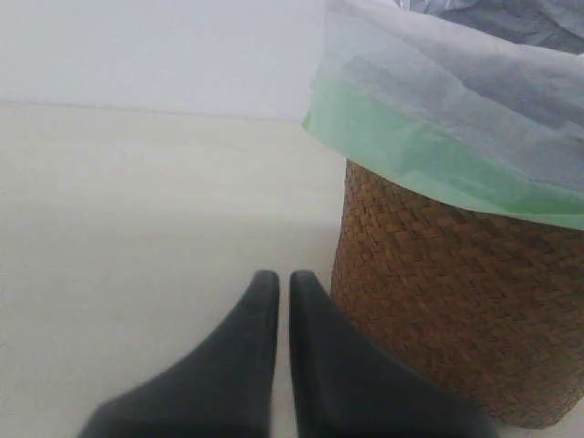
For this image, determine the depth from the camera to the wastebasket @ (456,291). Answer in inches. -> 9.6 inches
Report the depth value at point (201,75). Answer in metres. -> 0.629 metres
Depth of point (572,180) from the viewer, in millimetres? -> 183 millimetres
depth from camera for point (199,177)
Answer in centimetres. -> 52.2 centimetres
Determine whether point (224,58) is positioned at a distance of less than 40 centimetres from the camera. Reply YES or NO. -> NO
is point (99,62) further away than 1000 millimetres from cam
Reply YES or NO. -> NO
